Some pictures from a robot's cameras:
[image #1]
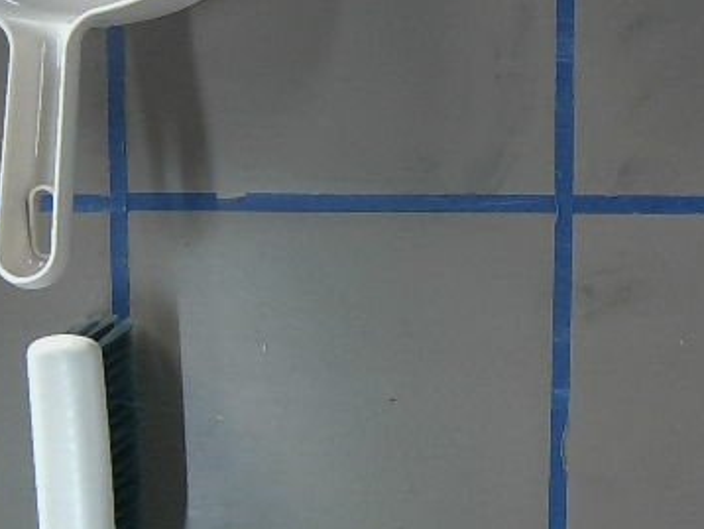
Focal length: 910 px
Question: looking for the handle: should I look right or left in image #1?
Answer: left

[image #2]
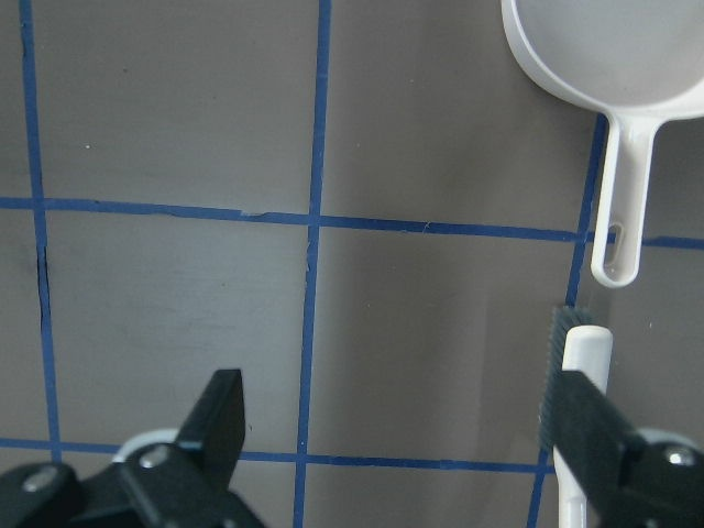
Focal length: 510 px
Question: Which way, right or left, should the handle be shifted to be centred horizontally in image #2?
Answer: left

